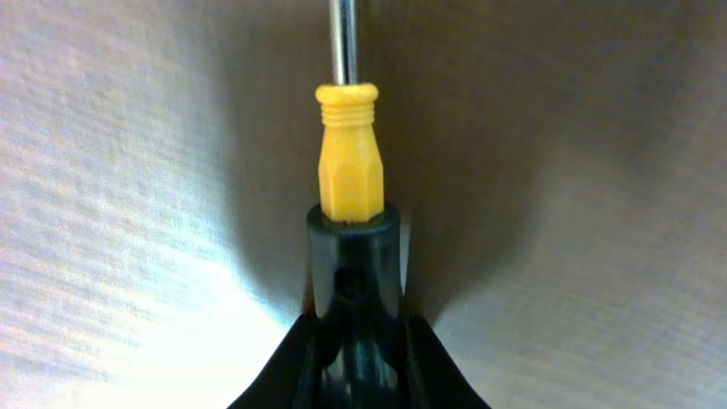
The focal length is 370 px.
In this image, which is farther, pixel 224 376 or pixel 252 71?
pixel 224 376

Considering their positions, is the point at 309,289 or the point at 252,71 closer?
the point at 252,71

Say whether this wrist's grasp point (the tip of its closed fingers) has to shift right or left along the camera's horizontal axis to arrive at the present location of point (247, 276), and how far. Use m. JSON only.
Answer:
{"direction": "left", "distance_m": 0.028}

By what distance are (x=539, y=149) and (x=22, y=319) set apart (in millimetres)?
138

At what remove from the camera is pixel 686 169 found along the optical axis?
76mm

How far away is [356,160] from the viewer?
0.068 m

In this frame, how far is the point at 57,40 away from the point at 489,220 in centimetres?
9.4

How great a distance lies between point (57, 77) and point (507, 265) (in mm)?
104

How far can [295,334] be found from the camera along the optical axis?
7.9 cm

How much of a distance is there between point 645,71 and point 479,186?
0.037m

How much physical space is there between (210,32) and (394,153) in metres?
0.042

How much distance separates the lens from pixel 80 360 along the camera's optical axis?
0.105 meters

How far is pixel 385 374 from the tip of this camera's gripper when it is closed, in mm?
17

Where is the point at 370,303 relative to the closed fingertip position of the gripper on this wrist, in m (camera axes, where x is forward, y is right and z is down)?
(-0.021, 0.002, -0.014)

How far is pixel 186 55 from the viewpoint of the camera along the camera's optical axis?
0.229ft

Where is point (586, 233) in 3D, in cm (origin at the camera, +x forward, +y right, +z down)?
(8.3, 5.0, 0.6)

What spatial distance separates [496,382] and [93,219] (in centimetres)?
11.3

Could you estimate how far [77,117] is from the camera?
7.5 cm

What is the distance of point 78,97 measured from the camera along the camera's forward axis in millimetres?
74

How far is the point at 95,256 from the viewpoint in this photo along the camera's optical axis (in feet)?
0.294

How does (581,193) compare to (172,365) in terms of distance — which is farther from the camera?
(172,365)

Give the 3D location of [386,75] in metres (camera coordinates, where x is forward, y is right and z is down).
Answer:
(0.070, 0.004, -0.025)

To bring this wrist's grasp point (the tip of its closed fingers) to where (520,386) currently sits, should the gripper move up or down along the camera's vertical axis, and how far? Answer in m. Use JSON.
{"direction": "down", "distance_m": 0.018}

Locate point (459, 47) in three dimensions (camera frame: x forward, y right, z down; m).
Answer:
(0.068, 0.017, -0.029)

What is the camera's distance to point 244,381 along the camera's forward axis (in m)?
0.107
